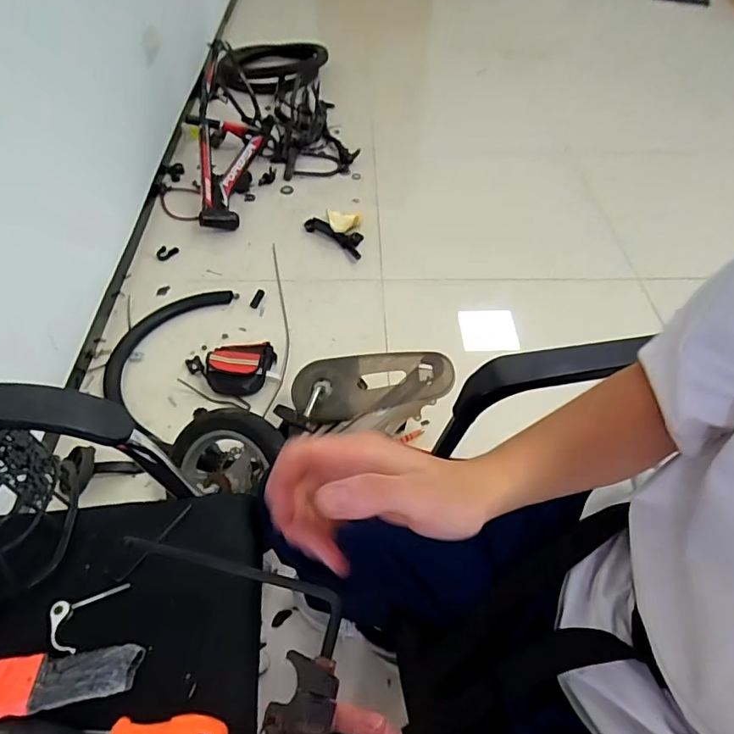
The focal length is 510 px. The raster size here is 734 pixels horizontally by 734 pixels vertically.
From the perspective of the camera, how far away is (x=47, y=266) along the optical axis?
159.2 centimetres

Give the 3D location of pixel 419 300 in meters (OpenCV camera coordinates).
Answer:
(0.166, -0.208, 1.603)

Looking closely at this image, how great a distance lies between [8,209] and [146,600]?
1.463 meters

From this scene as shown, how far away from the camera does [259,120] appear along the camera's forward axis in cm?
186.3

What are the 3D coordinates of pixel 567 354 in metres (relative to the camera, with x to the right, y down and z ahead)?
(0.209, -0.013, 0.532)

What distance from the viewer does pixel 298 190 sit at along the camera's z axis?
1.803 metres

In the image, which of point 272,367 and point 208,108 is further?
point 208,108

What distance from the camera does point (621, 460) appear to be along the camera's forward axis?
0.360 meters

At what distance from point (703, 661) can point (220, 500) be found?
1.597ft

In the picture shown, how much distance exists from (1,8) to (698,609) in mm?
1958

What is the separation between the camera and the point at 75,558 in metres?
0.556

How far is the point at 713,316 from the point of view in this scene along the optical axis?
0.312 metres

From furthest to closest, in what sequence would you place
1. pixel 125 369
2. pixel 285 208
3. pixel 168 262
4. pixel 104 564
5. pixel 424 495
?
pixel 285 208 > pixel 168 262 > pixel 125 369 > pixel 104 564 > pixel 424 495

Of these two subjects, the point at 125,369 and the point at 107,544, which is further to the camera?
the point at 125,369

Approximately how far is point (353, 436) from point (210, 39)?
195.9 cm

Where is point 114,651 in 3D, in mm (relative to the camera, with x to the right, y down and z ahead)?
(-250, 282, 492)

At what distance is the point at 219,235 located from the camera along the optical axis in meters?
1.624

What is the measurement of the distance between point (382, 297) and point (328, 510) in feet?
4.377

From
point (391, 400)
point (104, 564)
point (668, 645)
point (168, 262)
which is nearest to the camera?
point (668, 645)

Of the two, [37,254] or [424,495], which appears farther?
[37,254]

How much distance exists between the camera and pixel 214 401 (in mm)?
1247

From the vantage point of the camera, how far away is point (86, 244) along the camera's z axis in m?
1.724

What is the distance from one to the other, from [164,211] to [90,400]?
1.381 meters
